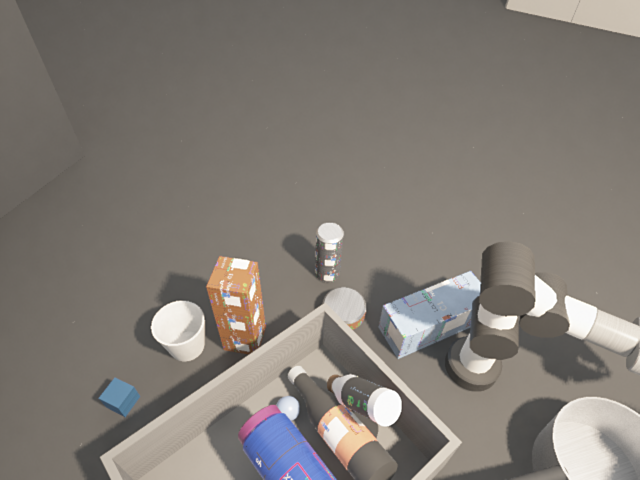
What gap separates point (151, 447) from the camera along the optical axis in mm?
696

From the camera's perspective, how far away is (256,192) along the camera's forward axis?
3.825 ft

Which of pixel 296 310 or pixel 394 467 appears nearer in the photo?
pixel 394 467

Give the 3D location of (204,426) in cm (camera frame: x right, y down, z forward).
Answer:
(-18.9, 30.5, 77.1)

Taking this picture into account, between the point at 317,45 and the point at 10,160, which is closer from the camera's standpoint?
the point at 10,160

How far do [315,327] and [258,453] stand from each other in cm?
23.9

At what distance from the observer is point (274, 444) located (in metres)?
0.64

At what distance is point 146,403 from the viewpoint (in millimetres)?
813

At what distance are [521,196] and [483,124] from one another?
304mm

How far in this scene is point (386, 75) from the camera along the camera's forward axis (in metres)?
1.54

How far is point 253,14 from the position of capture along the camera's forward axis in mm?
1821

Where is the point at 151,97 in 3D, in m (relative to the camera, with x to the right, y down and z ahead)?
(-0.512, -0.433, 1.432)

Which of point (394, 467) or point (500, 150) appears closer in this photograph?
point (394, 467)

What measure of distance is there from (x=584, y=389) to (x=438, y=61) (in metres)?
1.17

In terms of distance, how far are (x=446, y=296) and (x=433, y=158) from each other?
0.51 metres

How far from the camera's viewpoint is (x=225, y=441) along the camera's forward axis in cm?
77.1

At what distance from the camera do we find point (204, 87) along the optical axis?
1.47m
